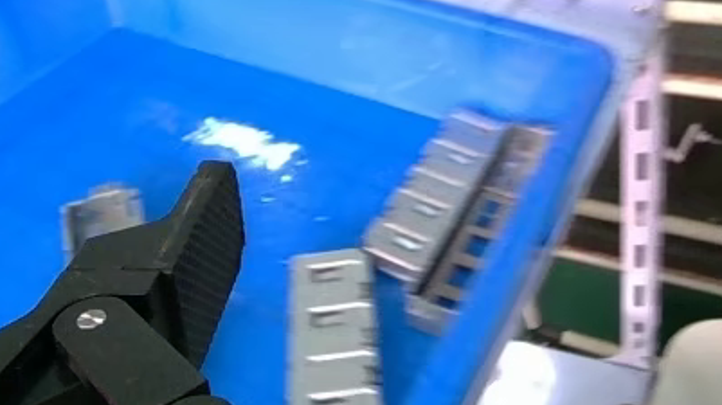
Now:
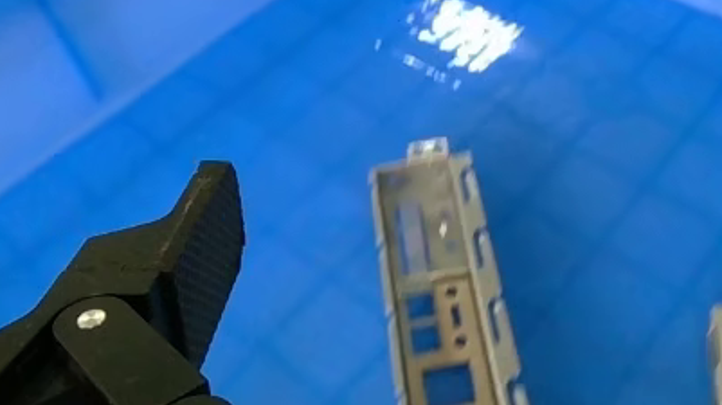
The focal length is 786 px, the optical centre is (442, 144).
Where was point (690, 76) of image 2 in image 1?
[307, 128]
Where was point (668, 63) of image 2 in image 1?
[294, 122]
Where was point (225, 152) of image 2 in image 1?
out of view
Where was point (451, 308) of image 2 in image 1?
hidden
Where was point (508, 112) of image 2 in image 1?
[178, 165]
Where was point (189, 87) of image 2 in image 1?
out of view
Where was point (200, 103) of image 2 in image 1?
out of view
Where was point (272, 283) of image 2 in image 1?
out of view
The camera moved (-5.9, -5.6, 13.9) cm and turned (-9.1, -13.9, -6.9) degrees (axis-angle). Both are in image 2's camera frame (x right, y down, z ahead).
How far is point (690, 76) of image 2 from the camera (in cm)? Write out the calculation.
Match in image 1: (307, 128)
Lens distortion: small
With the camera's turn undone = (307, 128) rotated by (9.1, 13.9, 6.9) degrees = (509, -3)
Disparity in x = 509 − 690 = -181 px
Pixels from centre = 509 − 442 = 67 px
Depth = (focal length × move right − pixels from centre × move ahead) ÷ disparity = (786 × (-5.9) − 67 × 13.9) ÷ (-181) = (-4637.4 − 931.3) ÷ (-181) = -5568.7 ÷ (-181) = 30.8 cm
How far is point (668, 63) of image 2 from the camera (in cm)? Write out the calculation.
Match in image 1: (294, 122)
Lens distortion: small
With the camera's turn undone = (294, 122) rotated by (9.1, 13.9, 6.9) degrees = (497, -10)
Disparity in x = 497 − 668 = -171 px
Pixels from centre = 497 − 442 = 55 px
Depth = (focal length × move right − pixels from centre × move ahead) ÷ disparity = (786 × (-5.9) − 55 × 13.9) ÷ (-171) = (-4637.4 − 764.5) ÷ (-171) = -5401.9 ÷ (-171) = 31.6 cm
